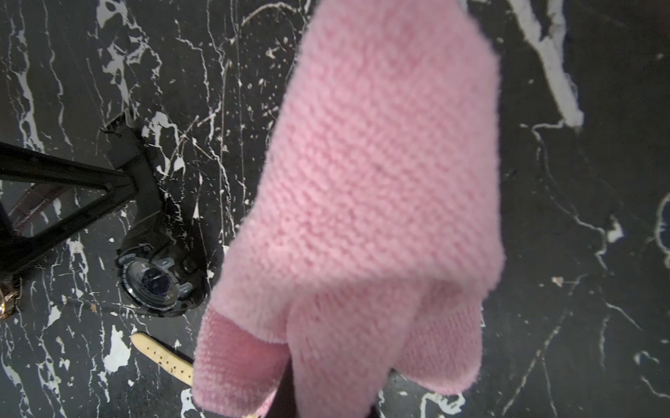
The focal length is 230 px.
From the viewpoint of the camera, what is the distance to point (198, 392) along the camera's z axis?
0.283 feet

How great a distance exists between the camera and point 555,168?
0.111m

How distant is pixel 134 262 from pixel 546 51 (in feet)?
0.815

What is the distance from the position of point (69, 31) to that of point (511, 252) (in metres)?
0.323

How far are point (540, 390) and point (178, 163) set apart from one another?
0.247 m

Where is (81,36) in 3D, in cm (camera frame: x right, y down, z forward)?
(-18.0, -12.0, 17.1)

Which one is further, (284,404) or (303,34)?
(303,34)

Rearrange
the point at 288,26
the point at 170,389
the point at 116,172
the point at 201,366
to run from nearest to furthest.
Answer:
the point at 201,366 → the point at 288,26 → the point at 116,172 → the point at 170,389

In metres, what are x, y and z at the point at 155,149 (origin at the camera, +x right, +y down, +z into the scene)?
(-0.121, -0.041, 0.165)

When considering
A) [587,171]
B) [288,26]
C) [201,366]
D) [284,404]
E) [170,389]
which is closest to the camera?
[284,404]

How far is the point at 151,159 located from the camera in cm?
16.7

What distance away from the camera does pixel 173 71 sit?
6.14 inches

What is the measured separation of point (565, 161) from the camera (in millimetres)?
110

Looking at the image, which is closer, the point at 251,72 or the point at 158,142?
the point at 251,72

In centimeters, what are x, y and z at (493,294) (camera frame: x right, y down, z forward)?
(8.8, 4.1, 12.3)

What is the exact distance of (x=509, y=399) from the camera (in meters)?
0.126

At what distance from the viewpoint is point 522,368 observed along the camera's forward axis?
0.123 metres

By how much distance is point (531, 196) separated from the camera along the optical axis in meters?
0.114

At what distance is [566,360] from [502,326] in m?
0.032

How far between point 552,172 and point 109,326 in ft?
1.038

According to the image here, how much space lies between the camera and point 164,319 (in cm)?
17.8

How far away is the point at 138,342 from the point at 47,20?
240 mm

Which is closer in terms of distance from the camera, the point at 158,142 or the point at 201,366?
the point at 201,366
